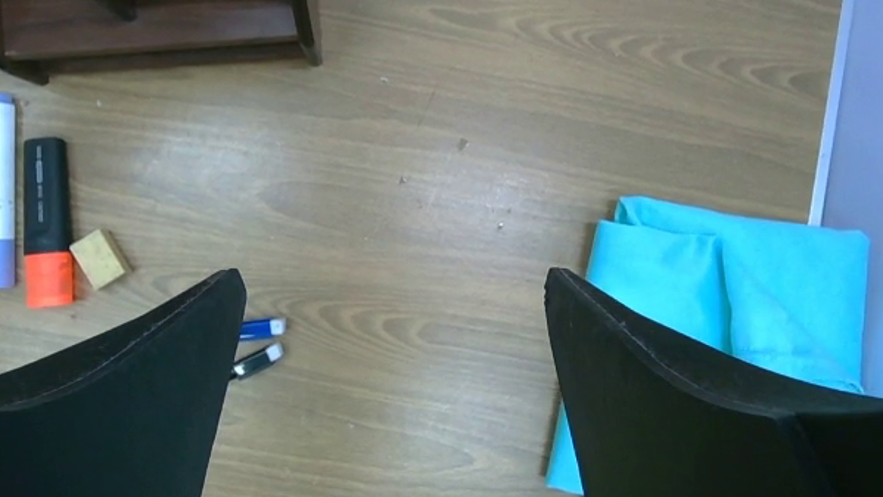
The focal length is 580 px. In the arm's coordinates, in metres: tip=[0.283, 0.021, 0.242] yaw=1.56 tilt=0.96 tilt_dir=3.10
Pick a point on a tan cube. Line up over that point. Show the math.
Tan cube: at (98, 255)
Where the gripper would land: (392, 270)
Gap right in the picture ≈ -0.182 m
Gap up in the picture ≈ 0.011 m
Picture right, in the arm's axes = (cos(yaw), sin(yaw)) = (cos(1.56), sin(1.56)) = (0.011, 1.000)
Picture up, in the arm's axes = (-sin(yaw), cos(yaw)) = (-1.000, 0.011)
Move = gap right * picture right + gap up * picture up = -0.182 * (0.011, 1.000) + 0.011 * (-1.000, 0.011) = (-0.013, -0.182) m
Goal = tip + move = (0.283, 0.021) + (-0.013, -0.182) = (0.270, -0.161) m
Length of the move = sqrt((-0.013)^2 + (-0.182)^2) = 0.182 m
Lined up already (within 0.02 m)? 0.182 >= 0.02, so no
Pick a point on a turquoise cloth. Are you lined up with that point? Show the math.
Turquoise cloth: at (770, 292)
Where the gripper would land: (392, 270)
Gap right in the picture ≈ 0.238 m
Gap up in the picture ≈ -0.017 m
Picture right, in the arm's axes = (cos(yaw), sin(yaw)) = (cos(1.56), sin(1.56)) = (0.011, 1.000)
Picture up, in the arm's axes = (-sin(yaw), cos(yaw)) = (-1.000, 0.011)
Move = gap right * picture right + gap up * picture up = 0.238 * (0.011, 1.000) + (-0.017) * (-1.000, 0.011) = (0.020, 0.238) m
Goal = tip + move = (0.283, 0.021) + (0.020, 0.238) = (0.303, 0.259) m
Length of the move = sqrt(0.020^2 + 0.238^2) = 0.239 m
Lined up (within 0.02 m)? 0.239 >= 0.02, so no
